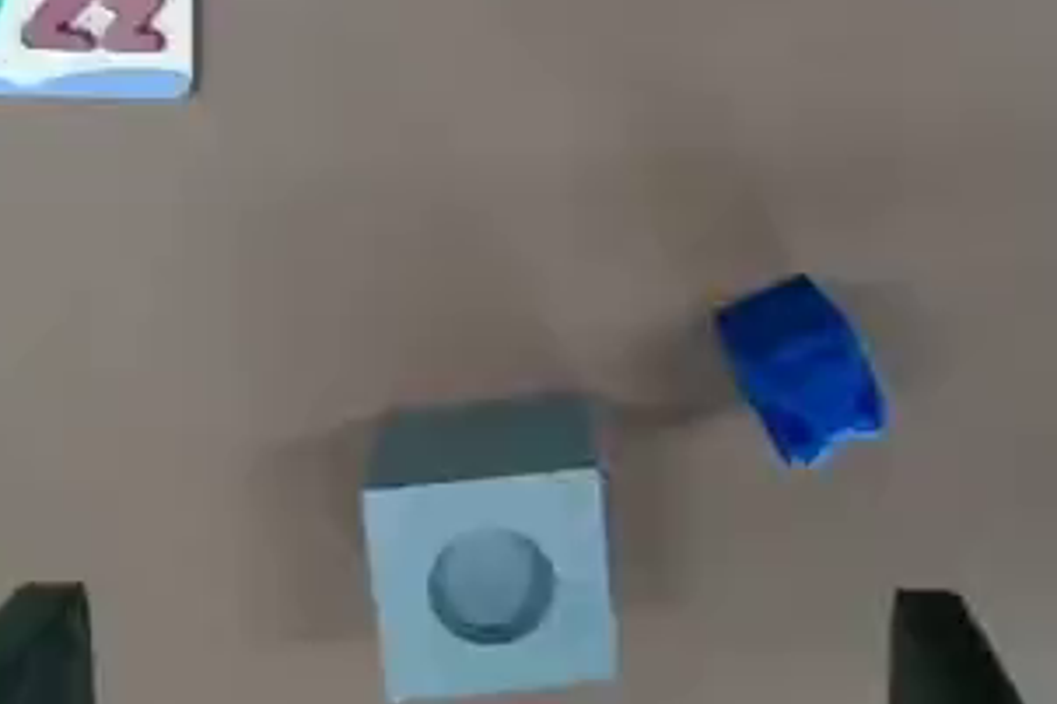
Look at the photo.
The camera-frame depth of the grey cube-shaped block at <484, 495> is 510 millimeters.
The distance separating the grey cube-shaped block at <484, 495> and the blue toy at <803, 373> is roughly 129 millimeters.
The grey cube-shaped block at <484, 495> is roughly 91 millimeters across.
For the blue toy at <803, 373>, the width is 48 millimeters.
